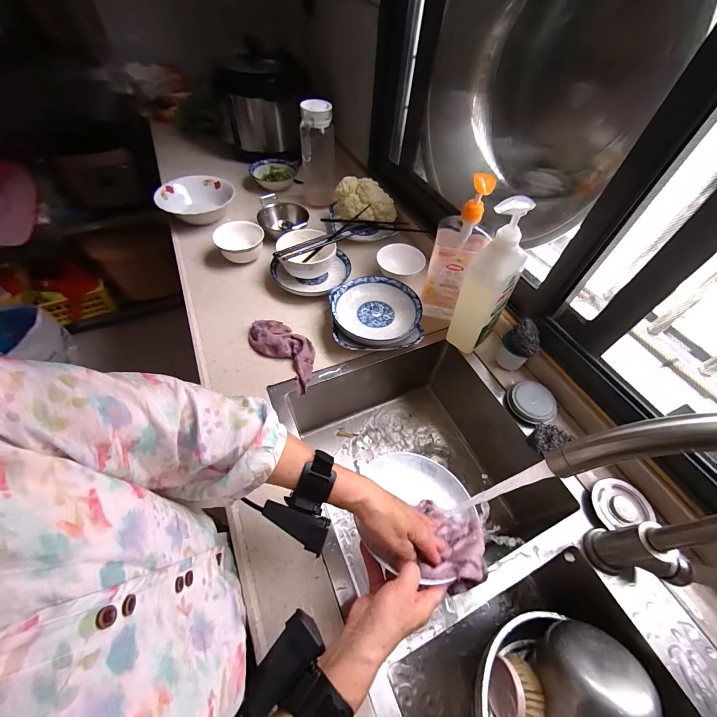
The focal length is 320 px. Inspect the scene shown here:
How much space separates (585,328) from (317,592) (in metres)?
0.585

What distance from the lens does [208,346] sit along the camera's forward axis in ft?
2.012

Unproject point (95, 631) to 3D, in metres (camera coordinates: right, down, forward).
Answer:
(-0.150, 0.156, 0.180)

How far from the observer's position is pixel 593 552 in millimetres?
448

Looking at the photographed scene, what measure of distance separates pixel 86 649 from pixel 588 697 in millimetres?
509

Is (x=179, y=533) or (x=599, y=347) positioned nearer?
(x=179, y=533)

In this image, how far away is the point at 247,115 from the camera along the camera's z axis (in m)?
0.966

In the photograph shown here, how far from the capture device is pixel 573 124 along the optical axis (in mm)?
1082

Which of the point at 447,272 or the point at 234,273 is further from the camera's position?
the point at 234,273

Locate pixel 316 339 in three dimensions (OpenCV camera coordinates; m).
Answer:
(-0.085, -0.039, 0.643)

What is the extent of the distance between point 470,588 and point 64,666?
416 mm

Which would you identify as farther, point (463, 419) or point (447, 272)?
point (463, 419)

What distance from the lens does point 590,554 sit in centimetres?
45.1

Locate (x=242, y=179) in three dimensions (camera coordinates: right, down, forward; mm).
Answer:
(-375, -578, 1022)

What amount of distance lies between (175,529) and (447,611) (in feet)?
1.136

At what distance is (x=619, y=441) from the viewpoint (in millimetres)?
219

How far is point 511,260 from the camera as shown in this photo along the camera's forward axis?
47.6cm

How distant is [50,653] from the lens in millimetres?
161

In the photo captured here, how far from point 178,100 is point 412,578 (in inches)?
62.29

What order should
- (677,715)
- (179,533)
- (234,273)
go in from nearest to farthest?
1. (179,533)
2. (677,715)
3. (234,273)

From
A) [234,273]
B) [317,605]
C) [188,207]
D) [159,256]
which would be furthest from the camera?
[159,256]

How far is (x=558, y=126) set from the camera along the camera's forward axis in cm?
108.1

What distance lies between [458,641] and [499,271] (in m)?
0.601
